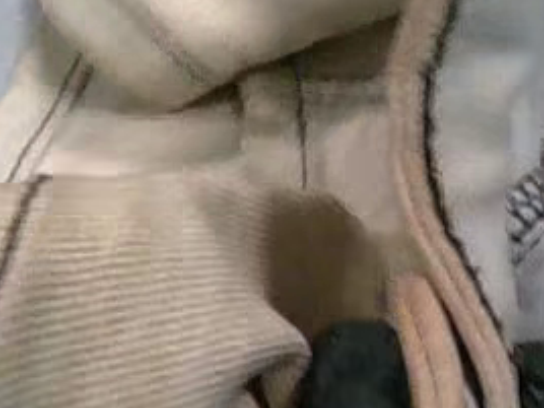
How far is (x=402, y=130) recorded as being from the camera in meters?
0.078

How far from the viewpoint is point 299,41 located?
0.396 feet

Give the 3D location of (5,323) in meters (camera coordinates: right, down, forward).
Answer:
(-0.022, 0.010, 0.071)

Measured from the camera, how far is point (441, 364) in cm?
7.0

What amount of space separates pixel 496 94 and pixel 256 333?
33 mm

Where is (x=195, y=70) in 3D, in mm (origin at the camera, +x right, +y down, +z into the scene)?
(-11, -19, 127)

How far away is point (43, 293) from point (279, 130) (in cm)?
5.6

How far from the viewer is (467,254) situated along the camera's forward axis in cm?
7.6

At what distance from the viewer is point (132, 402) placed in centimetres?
7.0

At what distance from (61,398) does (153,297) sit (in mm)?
12

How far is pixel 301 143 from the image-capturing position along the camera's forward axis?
11.9cm

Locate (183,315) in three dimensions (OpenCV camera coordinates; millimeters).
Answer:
(-8, 10, 75)

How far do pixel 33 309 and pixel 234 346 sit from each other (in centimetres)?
1.7

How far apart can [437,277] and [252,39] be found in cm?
5.8

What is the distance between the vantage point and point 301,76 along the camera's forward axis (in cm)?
12.4

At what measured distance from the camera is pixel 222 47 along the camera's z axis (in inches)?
4.86

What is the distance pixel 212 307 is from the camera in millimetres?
76

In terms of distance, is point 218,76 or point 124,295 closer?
point 124,295

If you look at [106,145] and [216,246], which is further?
[106,145]

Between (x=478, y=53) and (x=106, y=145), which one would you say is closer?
(x=478, y=53)
